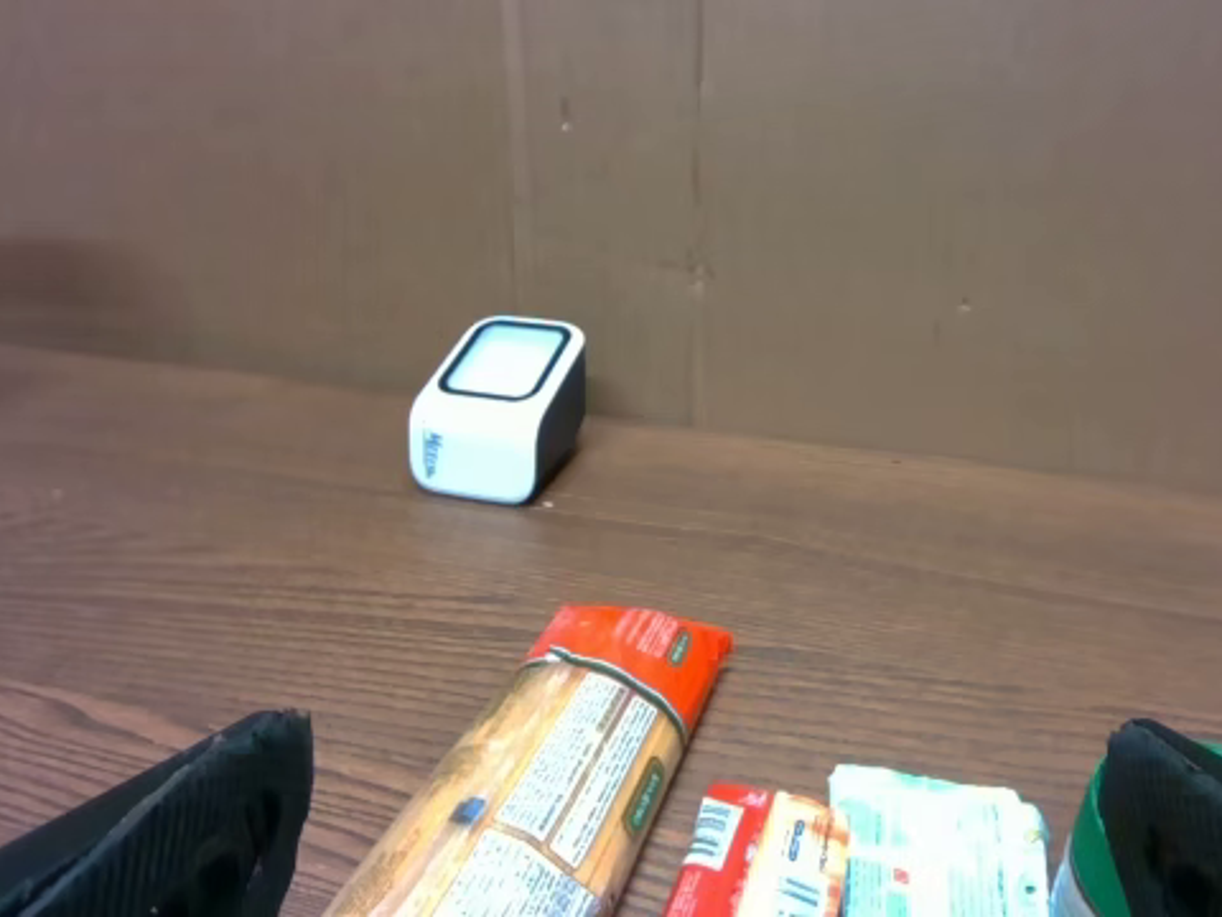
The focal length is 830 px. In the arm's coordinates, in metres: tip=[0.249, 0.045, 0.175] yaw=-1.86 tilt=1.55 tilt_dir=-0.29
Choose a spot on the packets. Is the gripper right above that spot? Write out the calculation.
Packets: at (935, 841)
Going straight down, the gripper lands: below the image
Gap right in the image ≈ 0.081 m
Gap up in the image ≈ 0.122 m
Image right, in the arm's axes = (cos(yaw), sin(yaw)) = (cos(-1.86), sin(-1.86)) = (-0.285, -0.958)
Image up, in the arm's axes = (-sin(yaw), cos(yaw)) = (0.958, -0.285)
Move = gap right × image right + gap up × image up = 0.081 × (-0.285, -0.958) + 0.122 × (0.958, -0.285) = (0.094, -0.112) m
Target = tip + move = (0.249, 0.045) + (0.094, -0.112) = (0.343, -0.067) m
Distance to move = √(0.094² + (-0.112)²) = 0.146 m
Lined up (within 0.02 m)? 0.146 ≥ 0.02, so no
